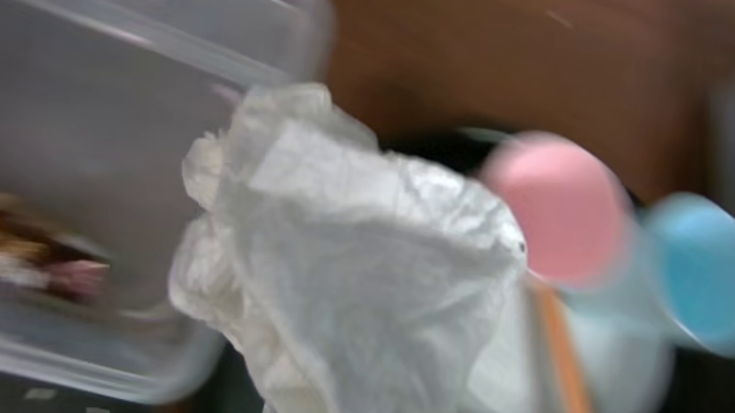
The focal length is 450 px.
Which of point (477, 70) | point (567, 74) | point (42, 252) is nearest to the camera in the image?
point (42, 252)

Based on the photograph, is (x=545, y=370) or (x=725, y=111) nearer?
(x=545, y=370)

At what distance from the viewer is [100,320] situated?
0.772 feet

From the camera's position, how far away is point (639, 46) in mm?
412

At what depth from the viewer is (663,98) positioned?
405 mm

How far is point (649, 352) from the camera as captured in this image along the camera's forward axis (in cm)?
32.0

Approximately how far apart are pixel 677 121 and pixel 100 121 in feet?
1.487

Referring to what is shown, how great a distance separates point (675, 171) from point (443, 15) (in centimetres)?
23.8

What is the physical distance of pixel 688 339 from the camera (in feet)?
0.775

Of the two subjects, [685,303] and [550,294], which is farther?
[550,294]

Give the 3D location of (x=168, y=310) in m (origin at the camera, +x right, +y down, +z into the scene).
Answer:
(-0.110, 0.058, 0.245)

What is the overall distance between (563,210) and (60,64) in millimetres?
293

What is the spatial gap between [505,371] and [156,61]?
0.959 ft

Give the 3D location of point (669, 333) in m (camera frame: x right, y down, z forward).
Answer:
(0.162, 0.068, 0.244)

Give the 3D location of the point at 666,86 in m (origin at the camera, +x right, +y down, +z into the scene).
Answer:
(0.267, -0.107, 0.409)

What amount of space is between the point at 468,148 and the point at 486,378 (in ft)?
0.508

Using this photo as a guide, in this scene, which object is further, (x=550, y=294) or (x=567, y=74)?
(x=567, y=74)

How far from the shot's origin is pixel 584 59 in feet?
1.274

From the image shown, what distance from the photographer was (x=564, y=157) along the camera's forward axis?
23.9 centimetres

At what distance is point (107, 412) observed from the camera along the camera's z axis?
0.733ft

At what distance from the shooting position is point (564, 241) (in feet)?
0.747

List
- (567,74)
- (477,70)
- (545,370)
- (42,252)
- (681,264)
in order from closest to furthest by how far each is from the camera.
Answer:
(42,252) → (681,264) → (545,370) → (477,70) → (567,74)

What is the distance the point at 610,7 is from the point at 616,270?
283mm
